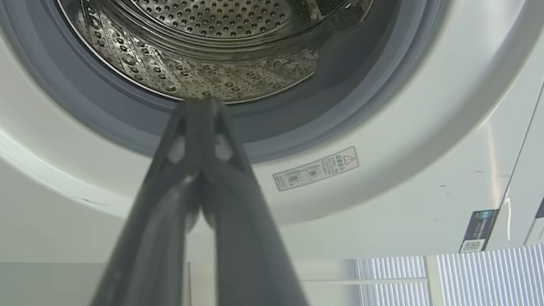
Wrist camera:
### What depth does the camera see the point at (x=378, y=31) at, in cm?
33.8 centimeters

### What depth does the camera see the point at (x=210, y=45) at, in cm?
73.5 centimeters

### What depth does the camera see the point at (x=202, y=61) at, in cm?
72.0 centimeters

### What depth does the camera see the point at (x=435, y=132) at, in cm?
38.0 centimeters

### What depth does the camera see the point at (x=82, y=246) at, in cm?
46.3 centimeters

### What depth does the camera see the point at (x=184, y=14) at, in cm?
69.1 centimeters

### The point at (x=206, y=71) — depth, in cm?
71.0 centimeters

